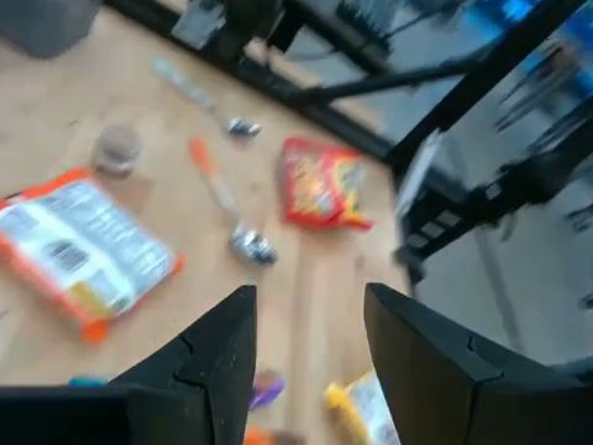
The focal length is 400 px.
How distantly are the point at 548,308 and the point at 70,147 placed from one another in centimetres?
307.8

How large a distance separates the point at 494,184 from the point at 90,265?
2.537 ft

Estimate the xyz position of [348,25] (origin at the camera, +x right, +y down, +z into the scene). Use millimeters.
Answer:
(113, -435, 899)

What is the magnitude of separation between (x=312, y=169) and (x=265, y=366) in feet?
0.907

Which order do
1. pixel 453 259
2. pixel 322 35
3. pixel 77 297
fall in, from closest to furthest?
pixel 77 297 → pixel 322 35 → pixel 453 259

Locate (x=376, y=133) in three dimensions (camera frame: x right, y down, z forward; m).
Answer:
(0.149, -0.169, 0.779)

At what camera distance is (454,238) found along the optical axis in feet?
2.814

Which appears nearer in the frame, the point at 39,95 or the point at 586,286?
the point at 39,95

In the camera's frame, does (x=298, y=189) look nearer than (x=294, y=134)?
Yes

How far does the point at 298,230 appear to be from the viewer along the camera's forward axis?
52.0cm

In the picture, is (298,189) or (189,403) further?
(298,189)

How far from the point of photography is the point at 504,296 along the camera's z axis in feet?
8.247

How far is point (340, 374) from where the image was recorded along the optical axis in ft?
1.390

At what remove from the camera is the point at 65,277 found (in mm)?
289

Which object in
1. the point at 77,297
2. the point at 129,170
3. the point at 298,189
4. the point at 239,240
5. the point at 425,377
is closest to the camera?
the point at 425,377

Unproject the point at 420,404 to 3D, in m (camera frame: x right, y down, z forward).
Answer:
(0.023, 0.034, 0.076)

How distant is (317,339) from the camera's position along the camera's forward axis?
433mm

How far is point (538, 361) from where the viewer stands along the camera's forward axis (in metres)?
2.302

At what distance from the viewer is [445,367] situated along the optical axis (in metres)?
0.067

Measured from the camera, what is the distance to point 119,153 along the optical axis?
36.9cm

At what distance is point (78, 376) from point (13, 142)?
0.766 ft

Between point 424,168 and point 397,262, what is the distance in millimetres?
194

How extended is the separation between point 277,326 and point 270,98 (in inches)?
15.86
